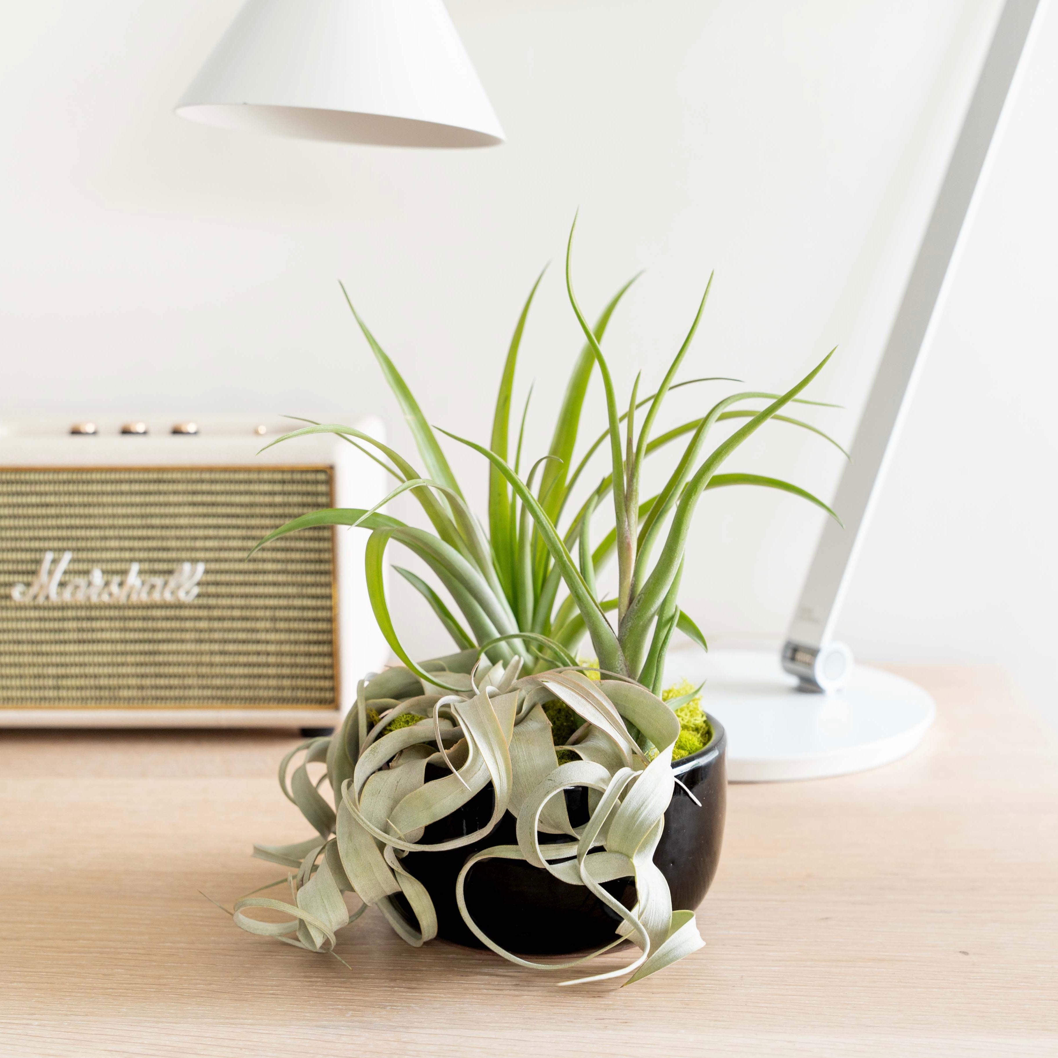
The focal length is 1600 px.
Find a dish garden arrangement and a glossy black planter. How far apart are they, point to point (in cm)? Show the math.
Dish garden arrangement: pixel (518, 709), depth ≈ 63.6 cm
Glossy black planter: pixel (560, 903), depth ≈ 62.6 cm
Difference in the image plane ≈ 7.7 cm
Depth difference = 63.6 - 62.6 = 1.0 cm
Distance = sqrt(difference in the image plane^2 + depth difference^2) = sqrt(7.7^2 + 1.0^2) = 7.8 cm
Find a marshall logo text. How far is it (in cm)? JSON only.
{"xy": [108, 587], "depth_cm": 94.3}
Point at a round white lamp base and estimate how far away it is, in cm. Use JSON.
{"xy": [803, 717], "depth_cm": 94.6}
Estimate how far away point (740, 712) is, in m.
0.95
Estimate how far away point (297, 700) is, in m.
0.94
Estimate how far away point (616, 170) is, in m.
1.11
